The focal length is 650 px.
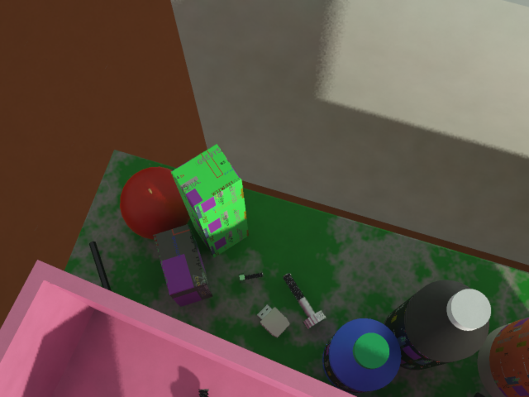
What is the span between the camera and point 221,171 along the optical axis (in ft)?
1.819

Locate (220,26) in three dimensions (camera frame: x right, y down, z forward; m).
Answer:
(-0.058, -0.226, 0.863)

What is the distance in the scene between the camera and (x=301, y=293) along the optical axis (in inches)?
27.42

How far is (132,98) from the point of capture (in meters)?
1.506

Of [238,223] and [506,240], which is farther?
[506,240]

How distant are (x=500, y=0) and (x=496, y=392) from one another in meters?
0.391

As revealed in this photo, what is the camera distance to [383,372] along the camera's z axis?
1.909 feet

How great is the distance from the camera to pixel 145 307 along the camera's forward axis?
539 millimetres

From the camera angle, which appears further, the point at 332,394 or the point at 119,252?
the point at 119,252

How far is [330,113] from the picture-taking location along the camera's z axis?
1002mm

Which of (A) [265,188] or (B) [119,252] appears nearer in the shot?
(B) [119,252]

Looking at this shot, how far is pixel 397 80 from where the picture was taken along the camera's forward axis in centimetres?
85.2

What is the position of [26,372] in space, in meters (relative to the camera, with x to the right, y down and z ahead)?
(-0.213, 0.156, 0.588)

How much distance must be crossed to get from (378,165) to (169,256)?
0.580m

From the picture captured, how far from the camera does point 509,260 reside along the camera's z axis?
4.535ft

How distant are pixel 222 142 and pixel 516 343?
30.71 inches

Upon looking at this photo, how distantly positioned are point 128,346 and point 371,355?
0.888 feet
